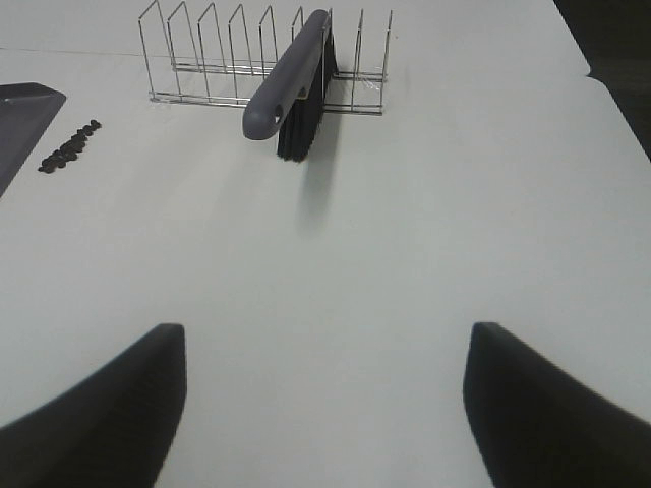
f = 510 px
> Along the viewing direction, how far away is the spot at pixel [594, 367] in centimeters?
39.2
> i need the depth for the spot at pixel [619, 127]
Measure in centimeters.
61.5
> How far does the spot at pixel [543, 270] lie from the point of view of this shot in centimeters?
45.9
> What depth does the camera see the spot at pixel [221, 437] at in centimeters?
35.3
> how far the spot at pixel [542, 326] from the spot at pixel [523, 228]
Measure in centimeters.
11.4
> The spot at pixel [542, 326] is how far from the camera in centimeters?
41.7
